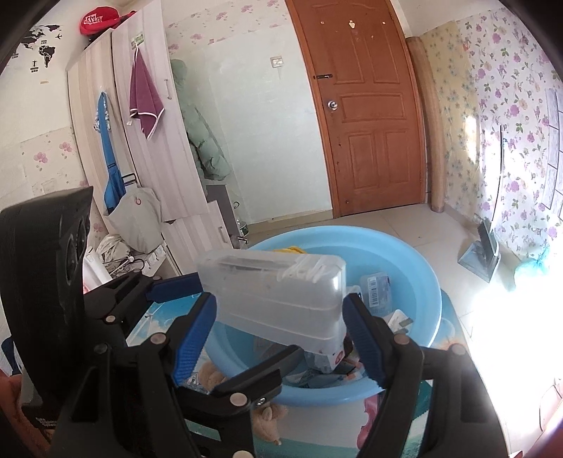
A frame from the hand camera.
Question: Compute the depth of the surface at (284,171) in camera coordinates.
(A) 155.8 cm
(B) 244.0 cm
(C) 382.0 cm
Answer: A

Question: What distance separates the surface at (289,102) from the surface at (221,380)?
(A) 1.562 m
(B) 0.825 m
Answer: A

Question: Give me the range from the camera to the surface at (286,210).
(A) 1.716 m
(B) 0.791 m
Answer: A

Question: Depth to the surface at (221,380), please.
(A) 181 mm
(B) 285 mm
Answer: A

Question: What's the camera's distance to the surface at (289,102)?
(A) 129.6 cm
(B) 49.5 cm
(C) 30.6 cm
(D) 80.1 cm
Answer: A

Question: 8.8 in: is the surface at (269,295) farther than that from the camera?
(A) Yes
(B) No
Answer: B

